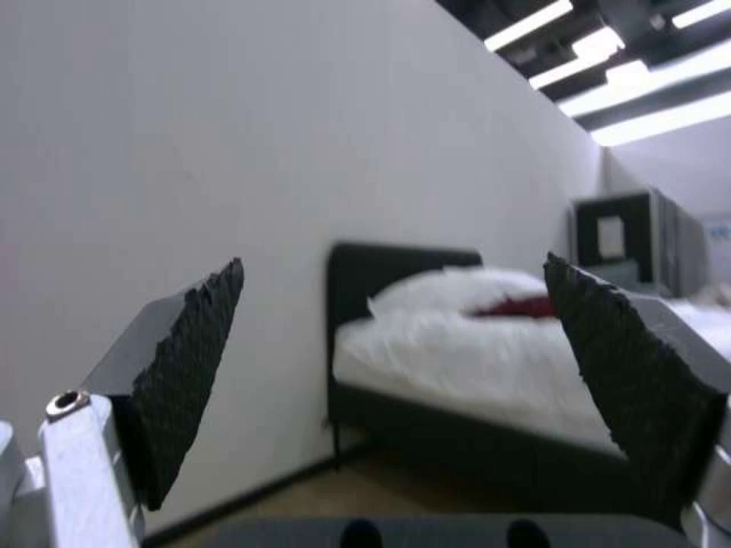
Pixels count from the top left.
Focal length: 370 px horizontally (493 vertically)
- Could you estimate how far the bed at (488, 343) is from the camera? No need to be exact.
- 121 cm.
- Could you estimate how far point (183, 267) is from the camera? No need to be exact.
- 138 cm.
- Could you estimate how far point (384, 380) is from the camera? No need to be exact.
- 153 cm.
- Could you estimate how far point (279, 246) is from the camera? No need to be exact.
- 166 cm.
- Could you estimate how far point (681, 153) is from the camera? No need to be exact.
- 441 cm.
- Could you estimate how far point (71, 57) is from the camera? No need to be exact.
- 116 cm.
